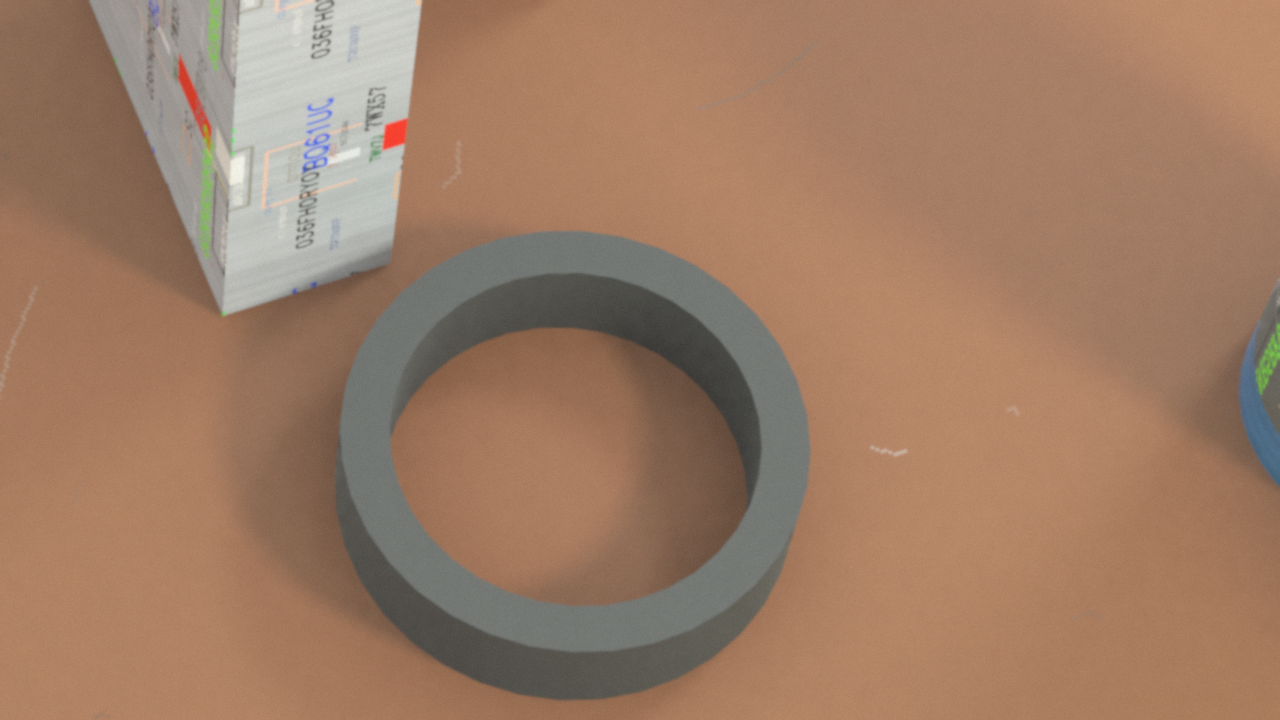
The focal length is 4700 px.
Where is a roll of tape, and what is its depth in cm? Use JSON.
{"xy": [616, 305], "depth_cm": 98.3}
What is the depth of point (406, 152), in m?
1.011
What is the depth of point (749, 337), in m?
0.971
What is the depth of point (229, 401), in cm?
97.8
